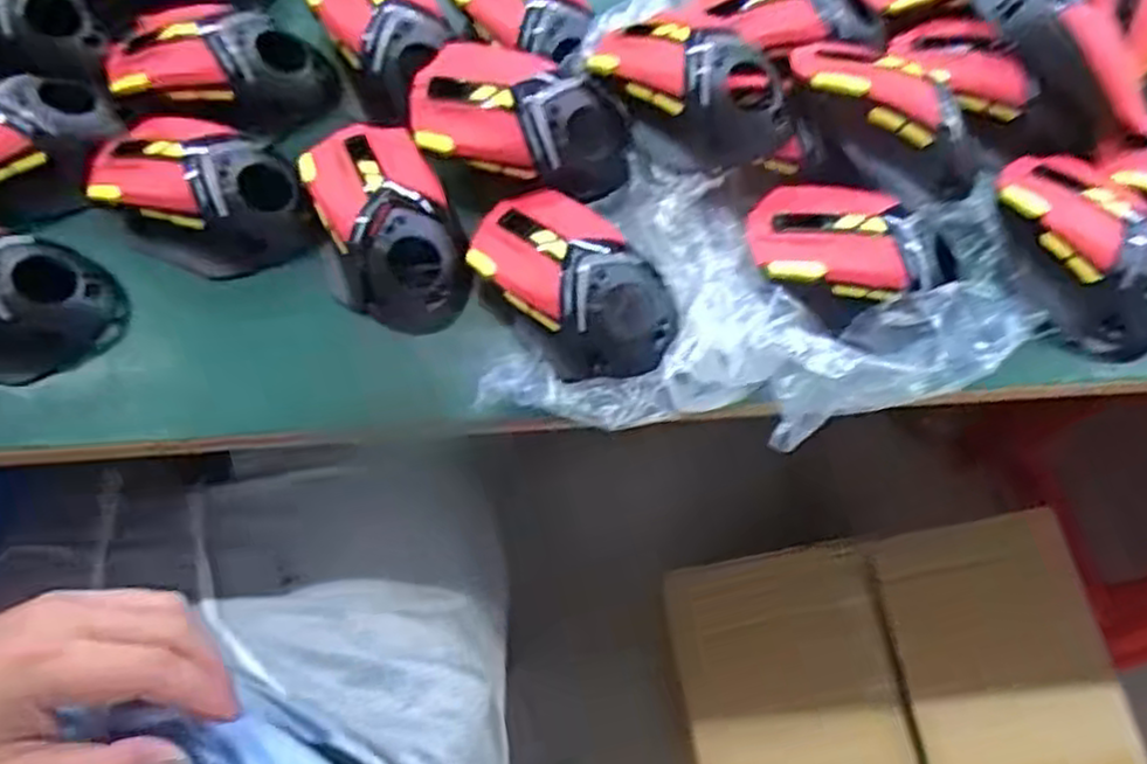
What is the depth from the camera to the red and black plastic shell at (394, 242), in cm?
43.7
